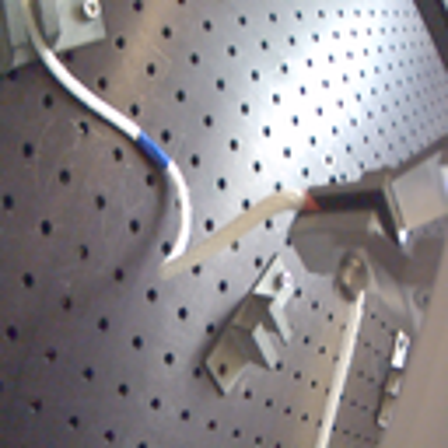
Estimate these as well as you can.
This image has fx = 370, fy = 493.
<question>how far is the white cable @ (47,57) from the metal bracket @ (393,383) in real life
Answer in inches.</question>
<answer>Close to 16.6 inches.</answer>
